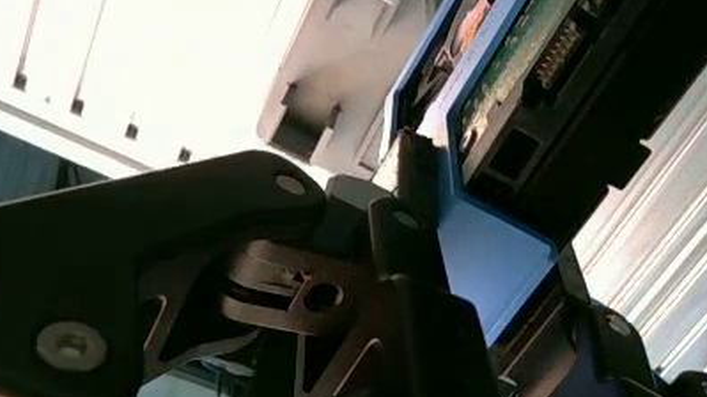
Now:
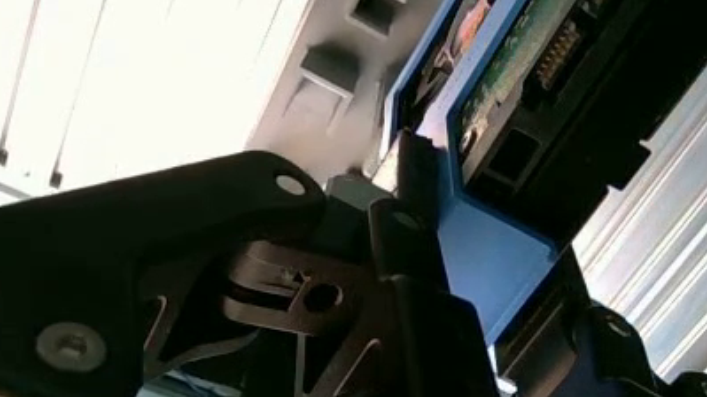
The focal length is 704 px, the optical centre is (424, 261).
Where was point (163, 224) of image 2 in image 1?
on the gripper
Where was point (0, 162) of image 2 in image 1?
[19, 87]
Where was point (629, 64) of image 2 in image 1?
moved
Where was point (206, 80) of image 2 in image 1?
out of view
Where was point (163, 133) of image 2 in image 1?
[192, 54]
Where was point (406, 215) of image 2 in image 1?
on the gripper
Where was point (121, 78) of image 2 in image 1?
out of view
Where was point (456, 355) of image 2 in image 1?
on the gripper
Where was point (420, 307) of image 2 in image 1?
on the gripper
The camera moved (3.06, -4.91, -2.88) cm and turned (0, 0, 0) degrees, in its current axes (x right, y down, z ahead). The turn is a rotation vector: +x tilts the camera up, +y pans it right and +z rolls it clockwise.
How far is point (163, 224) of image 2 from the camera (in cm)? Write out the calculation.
Same point in image 1: it moves with the camera, so can't triangulate
Estimated depth ≈ 8.9 cm
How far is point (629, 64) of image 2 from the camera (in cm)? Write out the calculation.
Same point in image 1: it moved, so can't triangulate
Estimated depth ≈ 12.2 cm
